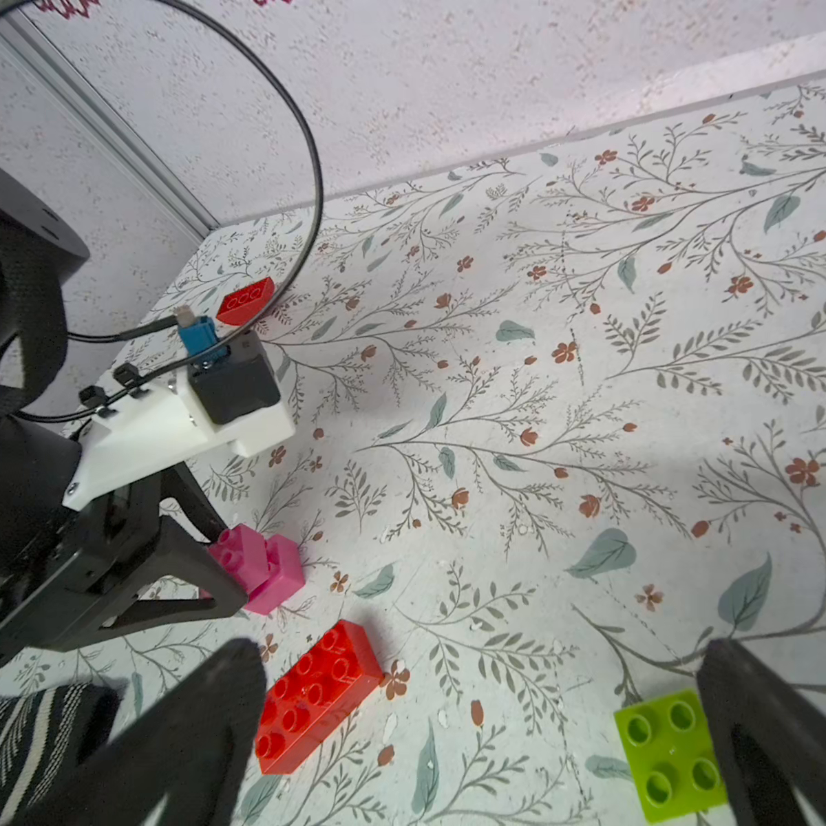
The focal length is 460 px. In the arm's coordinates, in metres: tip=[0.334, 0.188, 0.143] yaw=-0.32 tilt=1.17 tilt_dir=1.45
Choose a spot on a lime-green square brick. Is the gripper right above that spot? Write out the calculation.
Lime-green square brick: at (671, 752)
Going straight down, the gripper lands at: (616, 732)
Offset right in the picture ≈ 0.021 m
Offset up in the picture ≈ -0.008 m
Picture right, in the arm's axes = (cos(yaw), sin(yaw)) = (cos(-0.32), sin(-0.32)) = (0.949, -0.315)
Picture up, in the arm's axes = (-sin(yaw), cos(yaw)) = (0.315, 0.949)
Move = offset right × picture right + offset up × picture up = 0.021 × (0.949, -0.315) + (-0.008) × (0.315, 0.949) = (0.017, -0.014) m
Goal = tip + move = (0.334, 0.188) + (0.017, -0.014) = (0.351, 0.174) m
Distance to move = √(0.017² + (-0.014)²) = 0.022 m
Lined up (within 0.02 m)? 0.022 ≥ 0.02, so no
